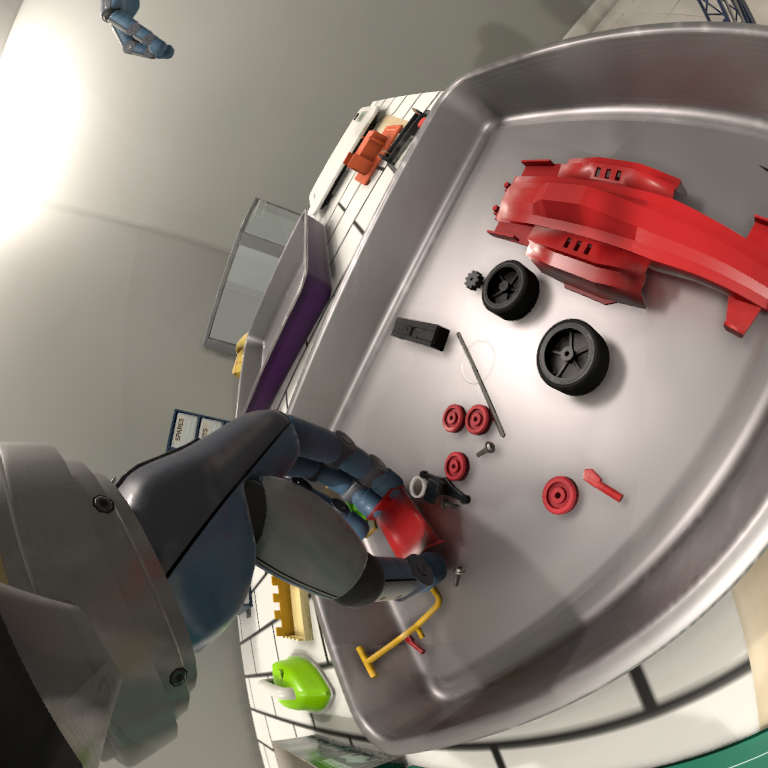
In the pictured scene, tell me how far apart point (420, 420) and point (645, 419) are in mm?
111

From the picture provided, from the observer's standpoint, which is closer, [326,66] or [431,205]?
[431,205]

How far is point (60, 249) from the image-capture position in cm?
76.9

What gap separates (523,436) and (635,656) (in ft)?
0.290

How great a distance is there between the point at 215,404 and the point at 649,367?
907 mm

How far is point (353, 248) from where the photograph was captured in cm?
33.1

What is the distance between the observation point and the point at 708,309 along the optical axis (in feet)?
0.210

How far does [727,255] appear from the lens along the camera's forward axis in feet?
0.172

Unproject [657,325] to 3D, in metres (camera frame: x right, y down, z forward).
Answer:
(0.087, -0.019, 0.079)

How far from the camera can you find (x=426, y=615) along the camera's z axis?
0.122 meters

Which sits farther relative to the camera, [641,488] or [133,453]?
[133,453]

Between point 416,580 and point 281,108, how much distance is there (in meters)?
1.548

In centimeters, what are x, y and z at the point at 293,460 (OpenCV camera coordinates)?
(-2.9, 2.4, 10.1)

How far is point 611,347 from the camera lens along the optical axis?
0.093m

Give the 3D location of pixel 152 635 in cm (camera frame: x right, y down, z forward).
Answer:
(-3.3, 3.6, 3.0)

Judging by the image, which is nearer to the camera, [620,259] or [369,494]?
[620,259]

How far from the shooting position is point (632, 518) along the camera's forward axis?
7.4 cm

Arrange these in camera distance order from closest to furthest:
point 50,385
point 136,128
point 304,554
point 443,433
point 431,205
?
point 304,554 → point 443,433 → point 431,205 → point 50,385 → point 136,128

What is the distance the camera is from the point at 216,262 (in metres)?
1.283

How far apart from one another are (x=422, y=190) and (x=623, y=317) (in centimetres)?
15.3

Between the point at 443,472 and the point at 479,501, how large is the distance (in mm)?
26

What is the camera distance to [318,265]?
14.04 inches

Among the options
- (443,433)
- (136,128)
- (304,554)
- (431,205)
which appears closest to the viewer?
(304,554)
